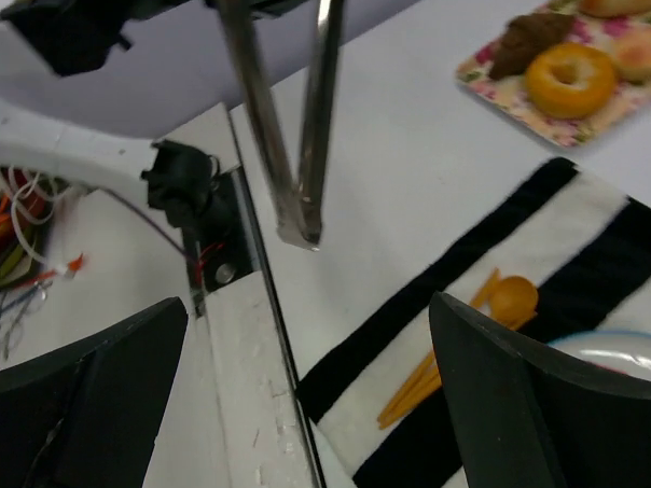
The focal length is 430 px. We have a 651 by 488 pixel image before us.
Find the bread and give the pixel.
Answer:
(569,80)

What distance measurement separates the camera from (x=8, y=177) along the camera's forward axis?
0.732 m

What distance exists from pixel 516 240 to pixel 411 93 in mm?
284

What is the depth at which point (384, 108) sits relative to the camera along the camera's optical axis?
61.3cm

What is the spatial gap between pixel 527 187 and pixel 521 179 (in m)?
0.032

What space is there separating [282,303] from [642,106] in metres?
0.455

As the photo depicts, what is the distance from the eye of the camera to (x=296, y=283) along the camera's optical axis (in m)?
0.520

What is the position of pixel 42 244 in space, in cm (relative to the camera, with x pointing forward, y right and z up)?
(78.1, -52.7, 0.0)

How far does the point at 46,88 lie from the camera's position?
68.8 cm

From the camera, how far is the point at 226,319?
0.535m

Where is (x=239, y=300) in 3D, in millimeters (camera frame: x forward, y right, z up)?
(542, -109, -71)

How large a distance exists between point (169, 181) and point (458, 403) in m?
0.443

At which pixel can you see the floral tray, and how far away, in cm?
(503, 94), 54.1 cm

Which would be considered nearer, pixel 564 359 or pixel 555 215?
pixel 564 359

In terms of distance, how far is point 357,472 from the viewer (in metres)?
0.387

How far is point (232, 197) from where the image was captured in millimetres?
637

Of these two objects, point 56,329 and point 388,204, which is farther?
point 56,329

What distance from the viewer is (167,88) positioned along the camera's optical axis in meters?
0.745

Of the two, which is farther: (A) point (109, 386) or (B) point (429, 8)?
(B) point (429, 8)
